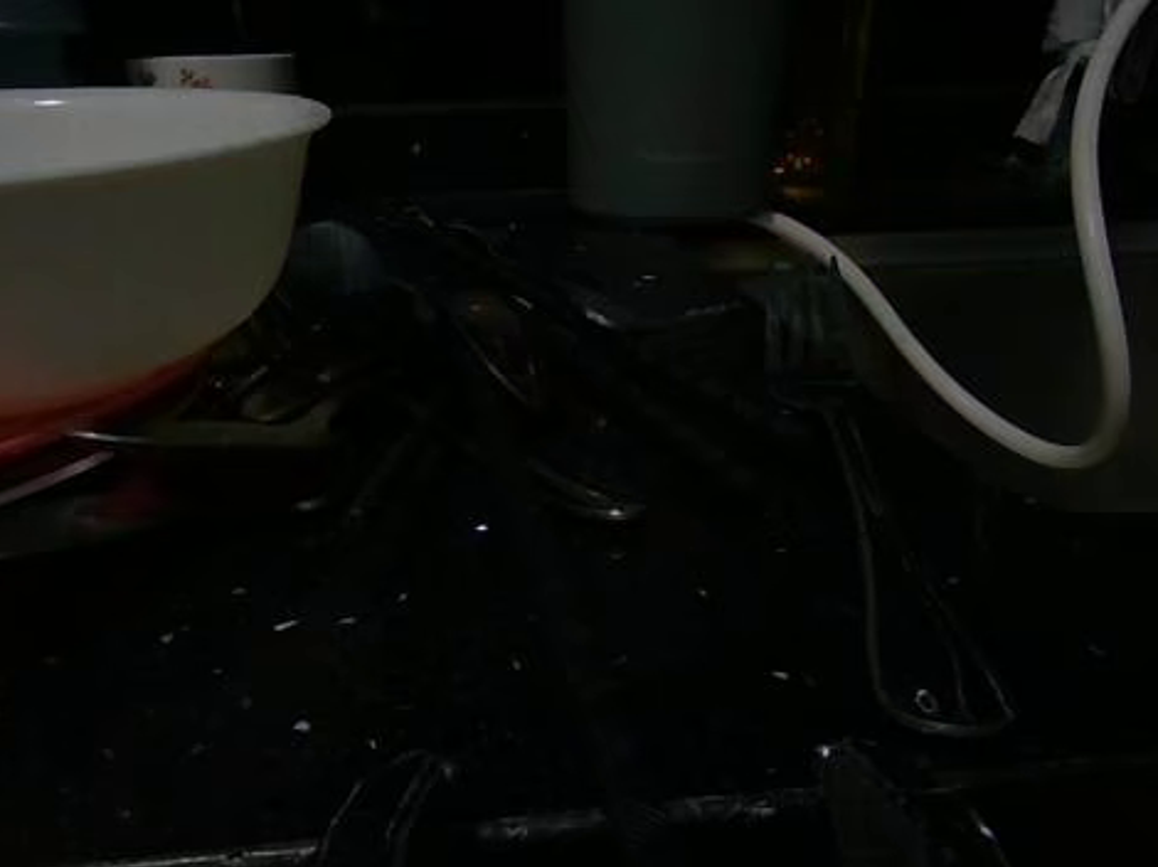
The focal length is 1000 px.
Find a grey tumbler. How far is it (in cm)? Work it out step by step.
Location: (673, 80)
Endpoints: (570, 109), (772, 109)
Span in pixels = 772 - 570 = 202 px
True span ≈ 10.6 cm
Distance = focal length × true span / span in pixels = 1000 × 10.6 / 202 = 52.5 cm
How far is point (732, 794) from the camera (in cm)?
13.7
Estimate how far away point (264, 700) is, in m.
0.165
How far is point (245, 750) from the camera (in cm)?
15.5
